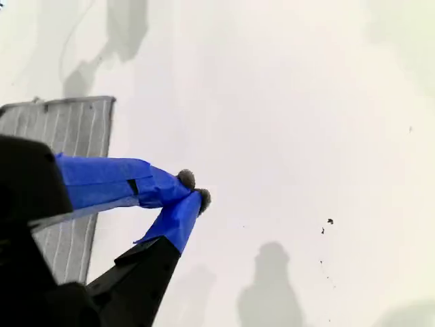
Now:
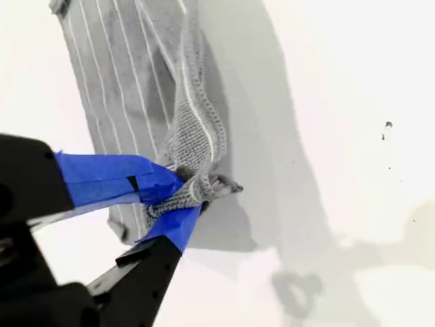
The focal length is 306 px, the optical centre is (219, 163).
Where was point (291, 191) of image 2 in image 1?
[235, 262]
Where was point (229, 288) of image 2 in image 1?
out of view
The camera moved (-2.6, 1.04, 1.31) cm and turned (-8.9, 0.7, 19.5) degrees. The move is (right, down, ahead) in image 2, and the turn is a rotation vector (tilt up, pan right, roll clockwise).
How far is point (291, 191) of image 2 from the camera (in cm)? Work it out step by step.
In image 1: (235, 262)
Lens distortion: small
Corrected for the turn = (235, 262) rotated by (8.9, -0.7, -19.5) degrees = (254, 203)
Shift in x = 254 - 291 = -37 px
Pixels from centre = 254 - 219 = 35 px
Depth = (focal length · move right - pixels from centre · move ahead) / shift = (306 · (-2.6) - 35 · 1.31) / (-37) = (-795.6 - 45.85) / (-37) = -841.45 / (-37) = 22.7 cm
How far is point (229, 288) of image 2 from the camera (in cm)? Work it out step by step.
In image 1: out of view, so can't triangulate
Depth by eye ≈ 25.7 cm
